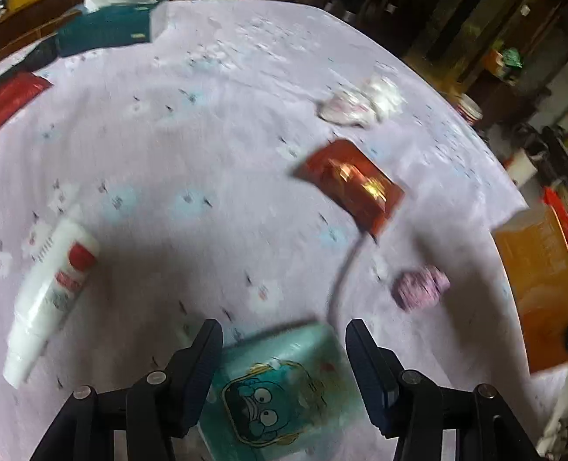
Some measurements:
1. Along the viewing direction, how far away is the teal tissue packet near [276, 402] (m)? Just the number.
0.097
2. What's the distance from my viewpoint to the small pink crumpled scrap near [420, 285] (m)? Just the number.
0.167
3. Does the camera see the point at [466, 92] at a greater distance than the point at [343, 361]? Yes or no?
yes
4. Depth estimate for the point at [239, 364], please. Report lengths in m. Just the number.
0.103
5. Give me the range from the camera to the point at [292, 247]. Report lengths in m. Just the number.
0.161
